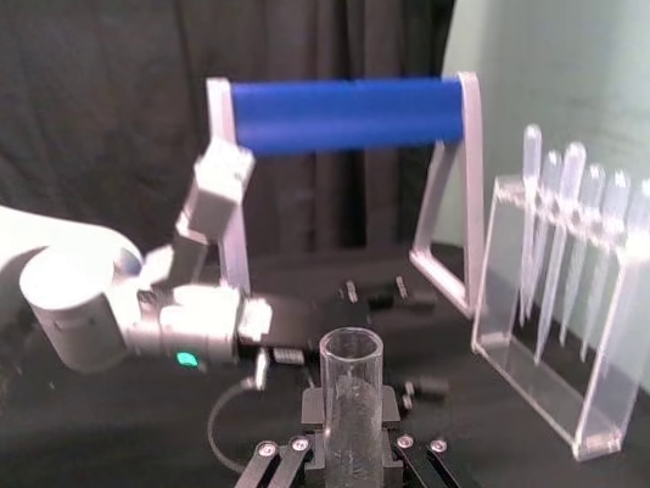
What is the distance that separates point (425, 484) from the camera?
0.14 m

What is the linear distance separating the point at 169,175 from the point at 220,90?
810mm

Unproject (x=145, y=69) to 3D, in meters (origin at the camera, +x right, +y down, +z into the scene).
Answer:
(-0.427, -0.414, 1.120)

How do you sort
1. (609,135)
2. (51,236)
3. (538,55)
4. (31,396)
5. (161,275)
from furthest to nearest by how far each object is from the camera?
(538,55) > (609,135) > (31,396) > (51,236) > (161,275)

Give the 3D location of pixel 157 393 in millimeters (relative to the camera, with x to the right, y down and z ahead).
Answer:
(-162, 145, 464)

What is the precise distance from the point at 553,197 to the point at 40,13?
1168 mm

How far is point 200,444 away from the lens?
0.41 meters

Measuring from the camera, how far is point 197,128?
1180 mm

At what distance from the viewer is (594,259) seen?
83.5 cm

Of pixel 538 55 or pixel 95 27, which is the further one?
pixel 95 27

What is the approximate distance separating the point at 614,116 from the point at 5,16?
1.27m

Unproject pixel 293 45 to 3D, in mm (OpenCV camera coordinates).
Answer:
(-66, -420, 1002)

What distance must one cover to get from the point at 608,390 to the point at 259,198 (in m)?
0.85

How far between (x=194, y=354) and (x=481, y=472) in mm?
241

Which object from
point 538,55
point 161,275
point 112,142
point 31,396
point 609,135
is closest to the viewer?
point 161,275

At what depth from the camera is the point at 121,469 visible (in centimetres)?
38.4

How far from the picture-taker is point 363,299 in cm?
37.1

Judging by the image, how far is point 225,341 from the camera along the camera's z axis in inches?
13.24

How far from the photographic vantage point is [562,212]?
1.309 feet

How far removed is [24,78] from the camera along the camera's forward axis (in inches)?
43.77

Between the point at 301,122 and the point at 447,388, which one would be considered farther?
the point at 301,122

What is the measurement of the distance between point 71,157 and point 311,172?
63.6cm

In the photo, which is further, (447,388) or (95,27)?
(95,27)
